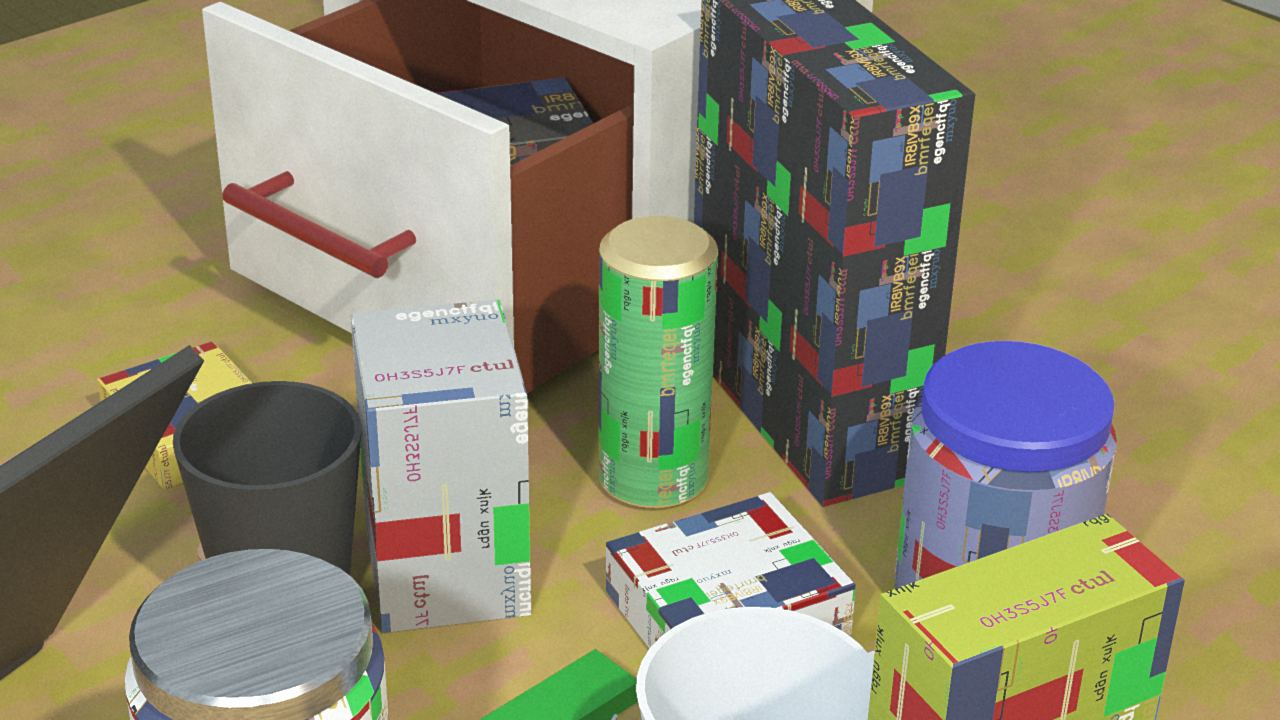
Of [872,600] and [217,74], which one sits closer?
[872,600]

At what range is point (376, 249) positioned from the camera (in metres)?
1.00

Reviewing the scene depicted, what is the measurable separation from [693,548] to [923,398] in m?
0.12

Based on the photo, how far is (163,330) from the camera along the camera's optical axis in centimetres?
110.8

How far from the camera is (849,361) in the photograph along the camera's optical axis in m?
0.94

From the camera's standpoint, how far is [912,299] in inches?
37.04

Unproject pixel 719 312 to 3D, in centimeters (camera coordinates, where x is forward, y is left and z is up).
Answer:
(105.2, -4.0, 2.4)

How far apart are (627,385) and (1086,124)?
50.6cm

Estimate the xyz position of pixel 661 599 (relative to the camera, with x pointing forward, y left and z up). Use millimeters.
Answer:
(884, -9, -102)

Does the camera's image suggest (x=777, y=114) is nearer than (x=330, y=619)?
No

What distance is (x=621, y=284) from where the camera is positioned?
36.13 inches

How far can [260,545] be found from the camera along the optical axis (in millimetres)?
856

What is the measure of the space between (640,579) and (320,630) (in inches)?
9.51

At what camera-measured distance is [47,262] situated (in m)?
1.16

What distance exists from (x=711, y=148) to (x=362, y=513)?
24.4cm

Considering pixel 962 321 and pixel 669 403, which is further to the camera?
pixel 962 321

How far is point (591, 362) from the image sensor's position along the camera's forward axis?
1089mm

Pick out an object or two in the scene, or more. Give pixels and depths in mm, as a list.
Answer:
- cup (267, 453): 911 mm
- can (656, 360): 933 mm
